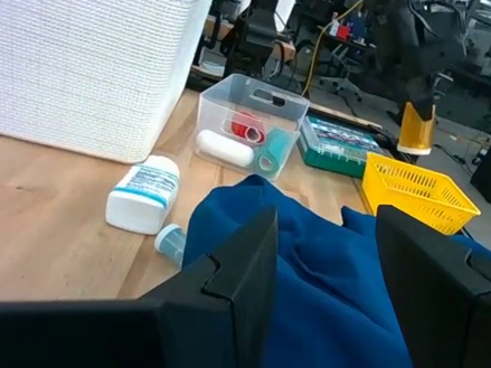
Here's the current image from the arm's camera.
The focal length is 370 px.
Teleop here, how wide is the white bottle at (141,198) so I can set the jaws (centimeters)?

The white bottle at (141,198): about 4.8 centimetres.

